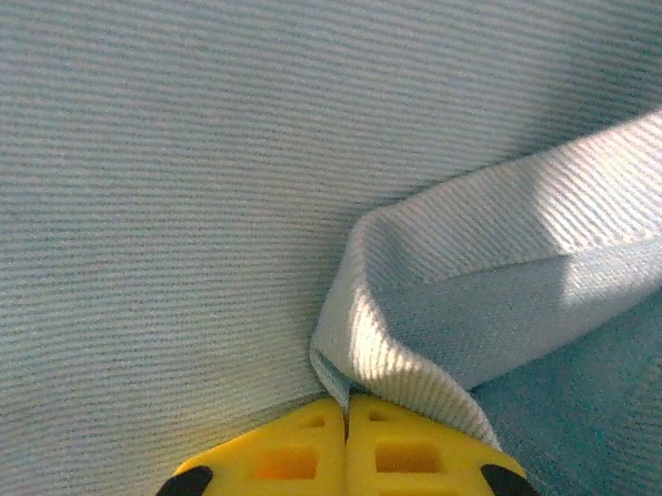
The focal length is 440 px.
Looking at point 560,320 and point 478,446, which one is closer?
point 478,446

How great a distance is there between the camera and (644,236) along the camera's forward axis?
0.081m

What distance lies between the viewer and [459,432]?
73 millimetres

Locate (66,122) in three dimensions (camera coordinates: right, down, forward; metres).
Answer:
(-0.038, -0.018, 0.063)

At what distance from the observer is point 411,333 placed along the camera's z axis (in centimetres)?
9.1

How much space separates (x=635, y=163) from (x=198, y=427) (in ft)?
0.309

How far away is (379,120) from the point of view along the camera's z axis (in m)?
0.078

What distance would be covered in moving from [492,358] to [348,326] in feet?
0.126

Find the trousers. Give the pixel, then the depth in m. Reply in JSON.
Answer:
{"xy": [461, 287], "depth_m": 0.088}

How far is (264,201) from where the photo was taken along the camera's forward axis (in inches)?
2.97

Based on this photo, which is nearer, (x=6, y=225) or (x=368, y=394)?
(x=6, y=225)

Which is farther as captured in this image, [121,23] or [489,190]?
[489,190]

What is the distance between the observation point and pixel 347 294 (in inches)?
3.09

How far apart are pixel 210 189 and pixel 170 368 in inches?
1.26

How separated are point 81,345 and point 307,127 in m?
0.052

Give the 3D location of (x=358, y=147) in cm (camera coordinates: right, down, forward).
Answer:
(0.5, -1.8, 7.9)

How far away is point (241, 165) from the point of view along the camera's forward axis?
7.3cm

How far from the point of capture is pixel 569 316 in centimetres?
9.1
